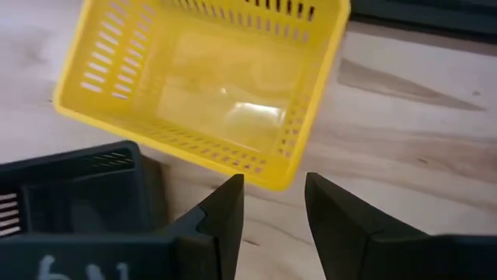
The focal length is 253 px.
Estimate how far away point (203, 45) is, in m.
0.205
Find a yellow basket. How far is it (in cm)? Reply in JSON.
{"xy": [205, 74], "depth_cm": 20.5}
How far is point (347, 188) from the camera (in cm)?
18.8
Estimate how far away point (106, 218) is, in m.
0.214
